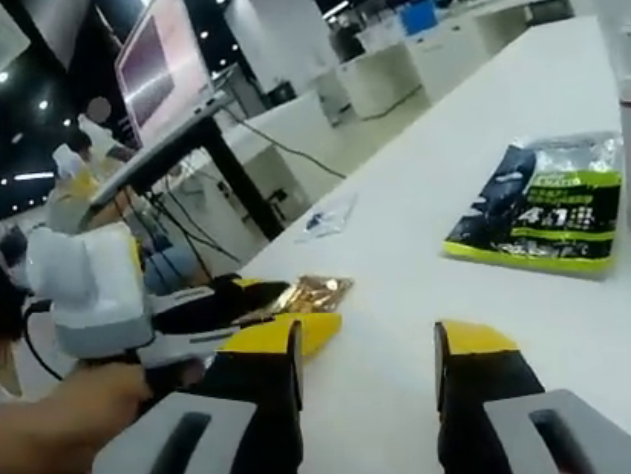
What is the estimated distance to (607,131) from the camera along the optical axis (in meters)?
0.19

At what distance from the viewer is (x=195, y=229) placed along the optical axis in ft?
5.27

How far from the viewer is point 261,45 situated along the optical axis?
12.688 ft

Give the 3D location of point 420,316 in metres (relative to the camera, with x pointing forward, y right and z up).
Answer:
(0.189, 0.063, -0.051)

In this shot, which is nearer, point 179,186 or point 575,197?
point 575,197

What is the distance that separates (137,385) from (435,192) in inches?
11.22

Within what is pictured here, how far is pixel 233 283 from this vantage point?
265 mm

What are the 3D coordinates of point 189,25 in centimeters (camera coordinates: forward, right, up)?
(39.1, -20.9, 30.6)

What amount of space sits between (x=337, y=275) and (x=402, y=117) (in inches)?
117.46

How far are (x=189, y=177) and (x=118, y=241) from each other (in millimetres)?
1522

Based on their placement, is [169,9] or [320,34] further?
[320,34]

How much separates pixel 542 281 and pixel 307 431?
0.524 ft

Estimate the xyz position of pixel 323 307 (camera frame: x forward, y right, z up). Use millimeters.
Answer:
(243, 5, -54)

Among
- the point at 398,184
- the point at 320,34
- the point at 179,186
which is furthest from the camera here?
the point at 320,34

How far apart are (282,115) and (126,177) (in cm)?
159.9

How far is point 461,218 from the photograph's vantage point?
0.23 m

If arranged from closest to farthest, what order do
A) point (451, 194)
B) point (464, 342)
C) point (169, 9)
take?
point (464, 342) < point (451, 194) < point (169, 9)

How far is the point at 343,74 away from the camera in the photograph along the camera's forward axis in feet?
10.61

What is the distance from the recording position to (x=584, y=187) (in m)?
0.17

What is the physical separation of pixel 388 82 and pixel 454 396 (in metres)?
3.62

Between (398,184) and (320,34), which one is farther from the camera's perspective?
(320,34)

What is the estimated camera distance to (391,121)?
2927mm

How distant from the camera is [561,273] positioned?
14.4cm
